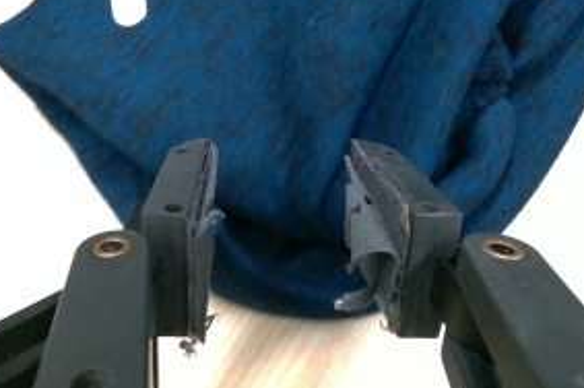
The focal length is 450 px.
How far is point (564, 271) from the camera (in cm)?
13.7
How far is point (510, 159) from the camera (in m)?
0.143
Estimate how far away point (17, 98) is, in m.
0.177
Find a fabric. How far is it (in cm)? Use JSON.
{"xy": [271, 29], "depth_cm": 14.2}
